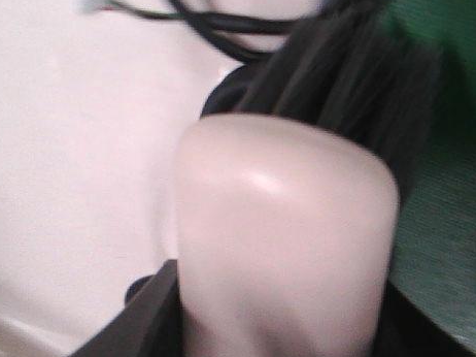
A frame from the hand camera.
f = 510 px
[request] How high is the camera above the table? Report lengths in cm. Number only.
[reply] 13.5
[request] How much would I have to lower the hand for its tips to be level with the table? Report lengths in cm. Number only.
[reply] 4.5
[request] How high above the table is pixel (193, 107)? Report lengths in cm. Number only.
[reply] 0.0
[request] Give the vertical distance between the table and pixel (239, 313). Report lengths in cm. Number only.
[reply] 6.8
